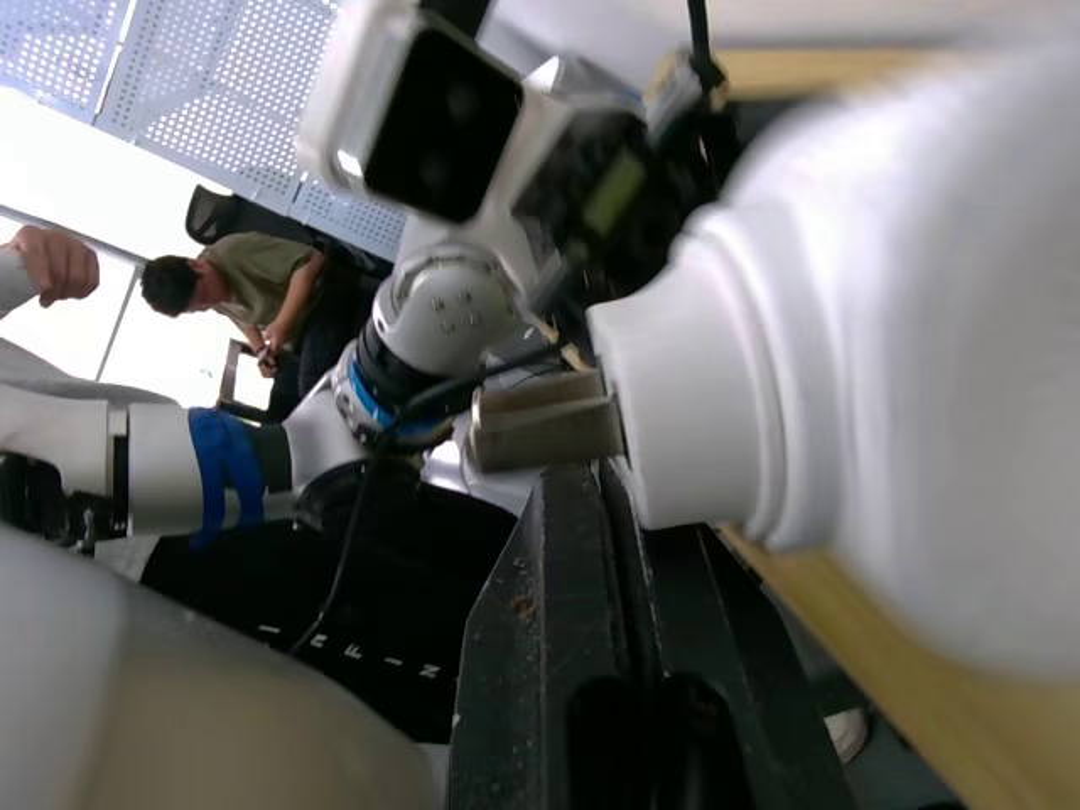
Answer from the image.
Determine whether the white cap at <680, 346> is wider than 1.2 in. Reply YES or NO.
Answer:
NO
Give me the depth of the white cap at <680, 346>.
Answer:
Roughly 2.6 in.
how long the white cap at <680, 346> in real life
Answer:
I'd guess 1.1 in.
